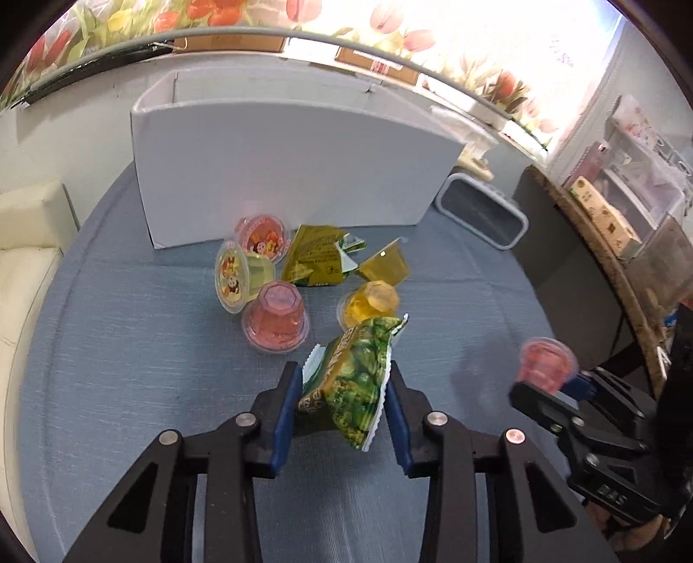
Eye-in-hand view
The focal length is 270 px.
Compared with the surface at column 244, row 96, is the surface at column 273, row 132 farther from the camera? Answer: no
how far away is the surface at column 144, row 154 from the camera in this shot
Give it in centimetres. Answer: 11 cm
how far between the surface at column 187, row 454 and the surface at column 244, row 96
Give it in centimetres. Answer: 37 cm
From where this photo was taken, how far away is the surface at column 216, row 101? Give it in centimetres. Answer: 11 cm
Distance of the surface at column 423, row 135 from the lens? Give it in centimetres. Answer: 19 cm
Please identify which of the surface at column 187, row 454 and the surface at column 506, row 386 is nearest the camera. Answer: the surface at column 187, row 454
